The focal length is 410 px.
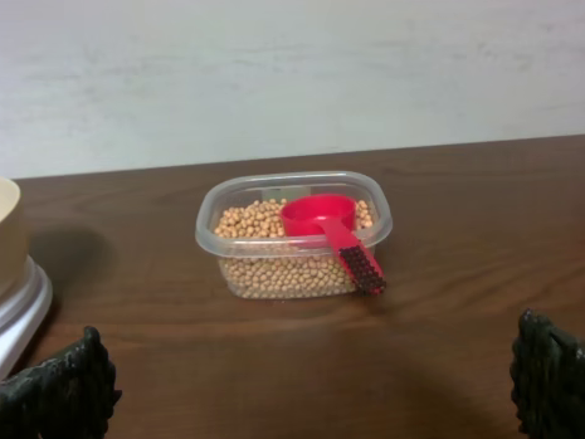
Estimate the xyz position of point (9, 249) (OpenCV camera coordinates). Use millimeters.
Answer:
(-214, 23, 312)

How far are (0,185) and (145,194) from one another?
201mm

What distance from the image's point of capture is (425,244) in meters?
0.41

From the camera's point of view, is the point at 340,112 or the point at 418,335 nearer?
the point at 418,335

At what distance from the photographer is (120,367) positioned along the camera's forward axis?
305 mm

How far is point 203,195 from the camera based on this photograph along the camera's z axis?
1.746ft

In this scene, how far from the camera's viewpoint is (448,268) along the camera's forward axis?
37.6cm

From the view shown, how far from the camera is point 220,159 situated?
61.7 cm

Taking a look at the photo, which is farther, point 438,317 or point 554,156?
point 554,156

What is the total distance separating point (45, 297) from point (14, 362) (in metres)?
0.06

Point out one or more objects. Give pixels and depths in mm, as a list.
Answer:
- white wall [279,71]: 559 mm
- wooden table [471,308]: 330 mm

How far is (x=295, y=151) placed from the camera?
24.38 inches

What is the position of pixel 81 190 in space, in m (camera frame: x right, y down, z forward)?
(-0.290, -0.040, 0.566)

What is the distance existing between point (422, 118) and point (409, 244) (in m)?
0.28

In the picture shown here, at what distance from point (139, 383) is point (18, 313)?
118 millimetres

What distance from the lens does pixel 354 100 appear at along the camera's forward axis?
23.08 inches

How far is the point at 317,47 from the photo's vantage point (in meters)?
0.55
